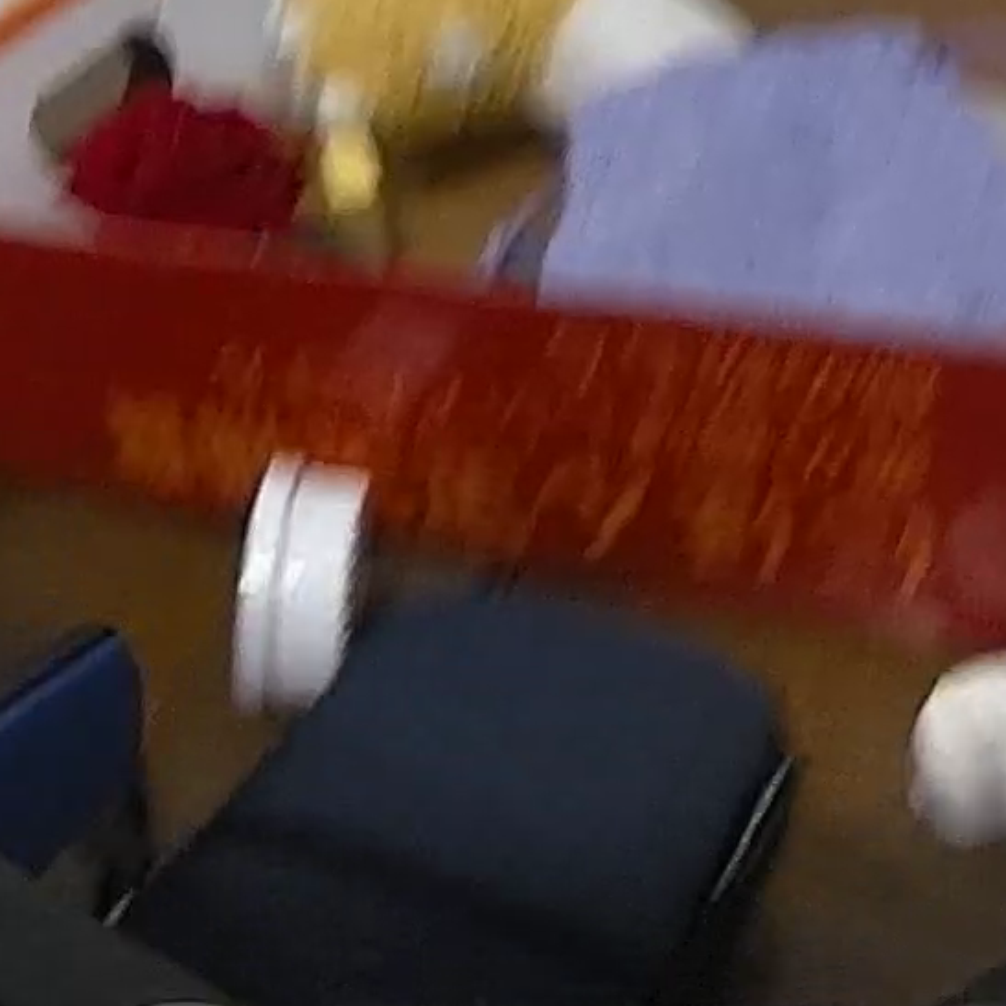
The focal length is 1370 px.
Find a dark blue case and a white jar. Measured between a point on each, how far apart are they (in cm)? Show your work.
Dark blue case: pixel (479, 800), depth ~ 17.2 cm
White jar: pixel (298, 569), depth ~ 21.0 cm
Gap in the image plane ~ 3.9 cm
Depth gap = 21.0 - 17.2 = 3.8 cm
Straight-line distance = sqrt(gap in the image plane**2 + depth gap**2) = sqrt(3.9**2 + 3.8**2) = 5.4 cm
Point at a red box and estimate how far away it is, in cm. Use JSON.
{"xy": [644, 405], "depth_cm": 21.3}
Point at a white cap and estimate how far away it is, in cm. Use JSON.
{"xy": [979, 753], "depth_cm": 20.3}
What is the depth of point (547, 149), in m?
0.397
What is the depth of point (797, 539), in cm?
22.1
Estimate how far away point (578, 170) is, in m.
0.305
